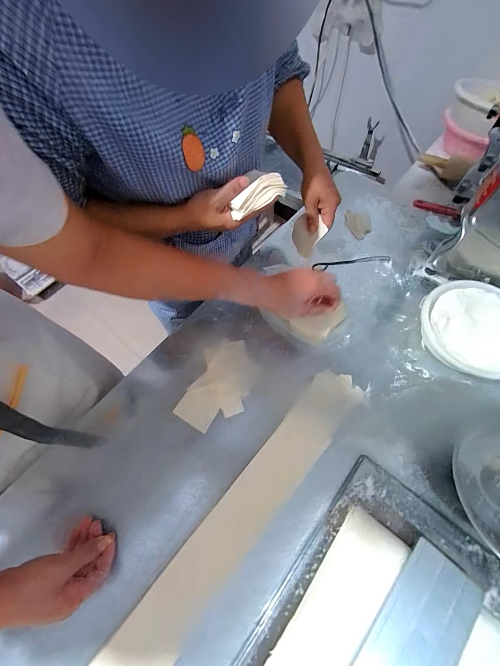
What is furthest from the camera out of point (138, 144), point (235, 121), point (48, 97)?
point (235, 121)

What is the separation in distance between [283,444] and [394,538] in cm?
20.0

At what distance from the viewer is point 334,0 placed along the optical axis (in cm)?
87.1

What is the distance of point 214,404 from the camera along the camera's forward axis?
50.7cm

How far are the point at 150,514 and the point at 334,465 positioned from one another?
0.318m

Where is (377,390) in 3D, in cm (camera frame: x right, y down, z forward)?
(24.2, 11.0, 50.6)

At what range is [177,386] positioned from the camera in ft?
1.745

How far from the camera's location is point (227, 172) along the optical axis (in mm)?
382

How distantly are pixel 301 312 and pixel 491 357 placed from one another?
1.211 ft

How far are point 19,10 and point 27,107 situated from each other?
0.062 m

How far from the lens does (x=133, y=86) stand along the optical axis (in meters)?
0.268

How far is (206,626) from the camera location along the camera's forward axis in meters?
0.377

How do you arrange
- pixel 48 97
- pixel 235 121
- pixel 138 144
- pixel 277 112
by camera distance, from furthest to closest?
1. pixel 277 112
2. pixel 235 121
3. pixel 138 144
4. pixel 48 97

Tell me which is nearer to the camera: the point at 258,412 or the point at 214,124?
the point at 214,124

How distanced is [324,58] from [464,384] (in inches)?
53.43

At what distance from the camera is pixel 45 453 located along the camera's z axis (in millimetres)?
543

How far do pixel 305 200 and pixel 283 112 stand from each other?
159 millimetres

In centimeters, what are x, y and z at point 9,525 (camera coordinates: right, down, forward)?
(-42.4, 34.0, 46.9)

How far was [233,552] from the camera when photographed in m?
0.420

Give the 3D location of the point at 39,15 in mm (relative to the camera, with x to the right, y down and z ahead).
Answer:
(-163, -245, 205)

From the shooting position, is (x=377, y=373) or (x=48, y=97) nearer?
(x=48, y=97)

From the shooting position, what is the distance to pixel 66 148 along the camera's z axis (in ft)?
0.933

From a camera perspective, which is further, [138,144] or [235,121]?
[235,121]
